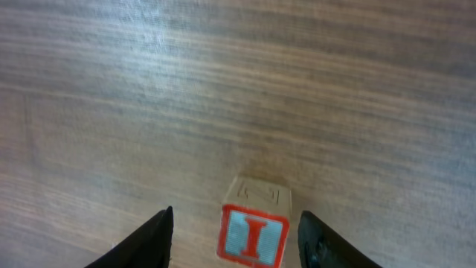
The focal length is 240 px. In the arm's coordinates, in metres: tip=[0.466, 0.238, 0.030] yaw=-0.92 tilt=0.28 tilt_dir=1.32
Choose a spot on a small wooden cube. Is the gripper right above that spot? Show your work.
Small wooden cube: at (256, 203)
Where the gripper would land: (239, 208)
Offset right in the image ≈ 0.006 m
Offset up in the image ≈ 0.000 m
Image right, in the arm's axes = (cos(yaw), sin(yaw)) = (cos(-0.92), sin(-0.92)) = (0.606, -0.796)
Image up, in the arm's axes = (-sin(yaw), cos(yaw)) = (0.796, 0.606)
Move = offset right · image right + offset up · image up = 0.006 · (0.606, -0.796) + 0.000 · (0.796, 0.606) = (0.004, -0.005) m
Goal = tip + move = (0.466, 0.238) + (0.004, -0.005) = (0.470, 0.233) m
Distance to move = √(0.004² + (-0.005)²) = 0.006 m
Lined up (within 0.02 m)? 0.006 < 0.02, so yes
